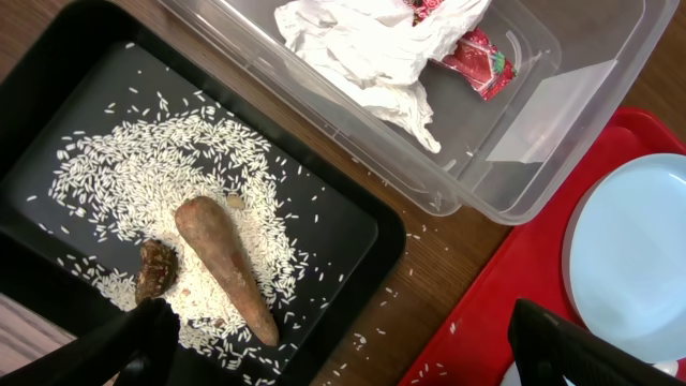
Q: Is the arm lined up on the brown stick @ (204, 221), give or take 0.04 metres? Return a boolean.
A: False
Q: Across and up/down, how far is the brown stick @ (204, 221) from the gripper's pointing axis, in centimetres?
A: The sideways and vertical offset from the gripper's axis to the brown stick @ (204, 221) is 9.3 centimetres to the left and 4.6 centimetres down.
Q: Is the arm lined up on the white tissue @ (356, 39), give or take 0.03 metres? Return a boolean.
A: False
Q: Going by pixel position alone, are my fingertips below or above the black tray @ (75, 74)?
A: In the photo, the fingertips are below the black tray @ (75, 74).
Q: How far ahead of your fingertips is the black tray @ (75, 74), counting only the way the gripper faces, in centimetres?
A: Looks like 18.7 centimetres.
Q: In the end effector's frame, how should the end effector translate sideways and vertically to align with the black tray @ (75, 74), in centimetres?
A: The sideways and vertical offset from the gripper's axis to the black tray @ (75, 74) is 19.1 centimetres to the left and 4.1 centimetres up.
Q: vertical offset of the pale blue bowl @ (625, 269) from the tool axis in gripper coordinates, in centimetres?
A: The up/down offset of the pale blue bowl @ (625, 269) from the tool axis, in the gripper frame, is 13.0 centimetres down.
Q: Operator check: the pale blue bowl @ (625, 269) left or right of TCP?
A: Going by the photo, right.
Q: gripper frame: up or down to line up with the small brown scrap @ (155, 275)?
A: For pointing at the small brown scrap @ (155, 275), the required vertical shift in the gripper frame is down.
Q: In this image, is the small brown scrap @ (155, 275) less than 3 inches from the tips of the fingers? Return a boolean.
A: False
